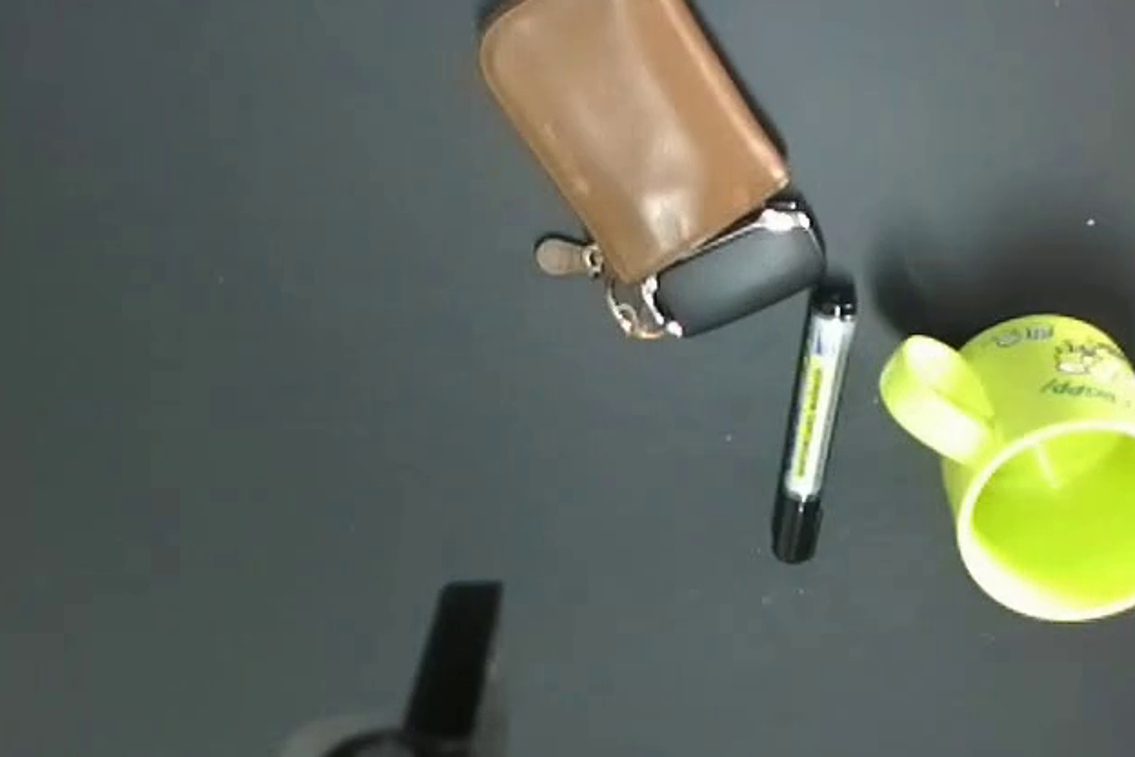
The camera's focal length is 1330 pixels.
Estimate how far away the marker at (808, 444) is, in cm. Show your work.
True size ≈ 13.3 cm
Edges: (788, 563), (838, 275)
Size in pixels = √((838 - 788)² + (563 - 275)²) = 292 px
Distance = focal length × true size / size in pixels = 1330 × 13.3 / 292 = 60.6 cm
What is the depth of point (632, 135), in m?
0.497
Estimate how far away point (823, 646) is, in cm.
64.5
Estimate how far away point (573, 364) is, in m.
0.578
